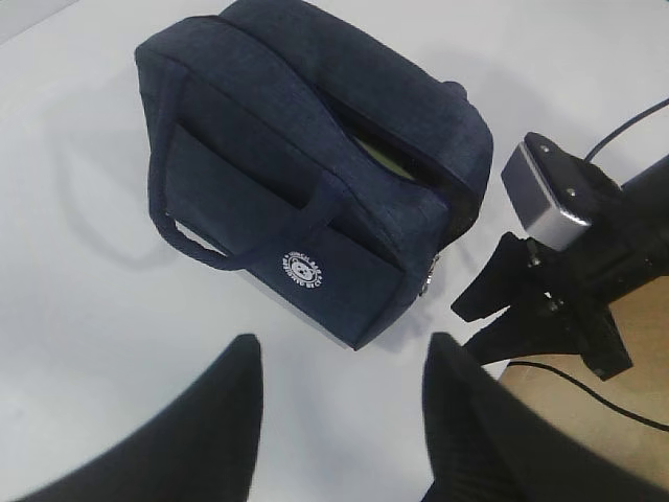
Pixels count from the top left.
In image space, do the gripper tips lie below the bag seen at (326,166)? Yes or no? Yes
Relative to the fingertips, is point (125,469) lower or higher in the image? Lower
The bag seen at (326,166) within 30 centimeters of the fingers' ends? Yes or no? Yes
